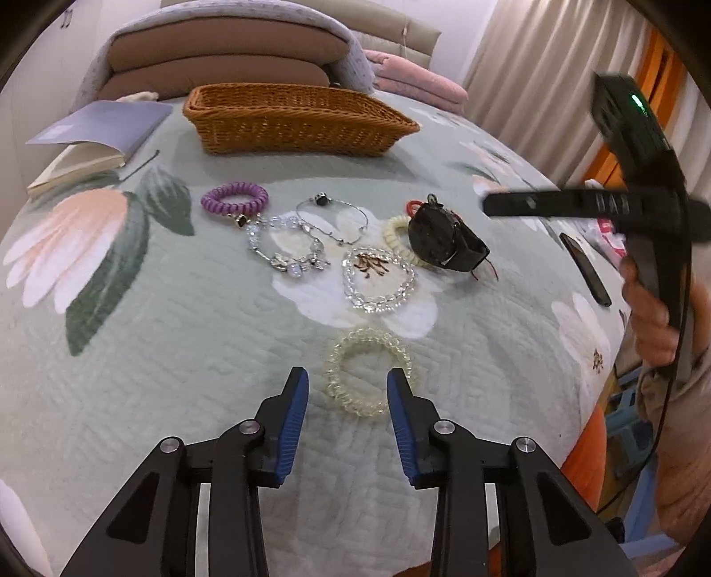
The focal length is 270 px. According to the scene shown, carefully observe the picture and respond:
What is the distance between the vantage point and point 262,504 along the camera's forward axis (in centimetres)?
9.2

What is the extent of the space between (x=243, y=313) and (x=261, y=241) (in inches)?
2.42

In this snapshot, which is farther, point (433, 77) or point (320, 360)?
point (433, 77)

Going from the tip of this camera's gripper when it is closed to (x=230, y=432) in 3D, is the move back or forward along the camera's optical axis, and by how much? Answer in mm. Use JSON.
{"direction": "back", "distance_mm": 60}

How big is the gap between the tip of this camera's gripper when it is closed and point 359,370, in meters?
0.02

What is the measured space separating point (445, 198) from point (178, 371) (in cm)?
33.7

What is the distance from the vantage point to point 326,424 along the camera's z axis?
0.408 feet

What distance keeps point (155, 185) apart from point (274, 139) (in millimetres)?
140

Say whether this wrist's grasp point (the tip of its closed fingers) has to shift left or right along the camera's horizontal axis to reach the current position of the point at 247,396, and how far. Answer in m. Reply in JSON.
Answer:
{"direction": "left", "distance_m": 0.049}

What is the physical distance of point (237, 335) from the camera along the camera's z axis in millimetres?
138

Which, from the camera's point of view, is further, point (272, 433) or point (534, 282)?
point (534, 282)

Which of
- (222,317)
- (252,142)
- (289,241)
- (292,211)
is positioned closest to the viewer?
(222,317)

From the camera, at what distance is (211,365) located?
4.91 inches

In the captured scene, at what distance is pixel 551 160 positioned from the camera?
1.28 m

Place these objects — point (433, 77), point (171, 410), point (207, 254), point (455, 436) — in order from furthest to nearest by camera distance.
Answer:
point (433, 77) > point (207, 254) > point (171, 410) > point (455, 436)

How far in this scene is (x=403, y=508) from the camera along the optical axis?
10.6 cm

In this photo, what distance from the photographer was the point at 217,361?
0.13m

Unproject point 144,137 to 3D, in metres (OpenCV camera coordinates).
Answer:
(-0.284, -0.230, 0.246)

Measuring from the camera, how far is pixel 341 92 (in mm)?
365

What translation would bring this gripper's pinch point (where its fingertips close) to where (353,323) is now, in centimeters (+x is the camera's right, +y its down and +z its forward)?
(0.3, -2.3, 3.4)

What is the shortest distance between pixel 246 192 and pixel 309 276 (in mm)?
108

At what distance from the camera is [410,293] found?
0.635ft

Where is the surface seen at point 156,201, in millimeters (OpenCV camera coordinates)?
(-168, -89, 183)

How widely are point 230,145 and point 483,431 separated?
13.60 inches

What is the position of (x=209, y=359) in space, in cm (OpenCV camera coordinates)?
(-7.2, 2.9, 12.6)

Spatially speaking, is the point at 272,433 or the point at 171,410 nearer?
the point at 272,433

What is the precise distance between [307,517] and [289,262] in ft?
0.49
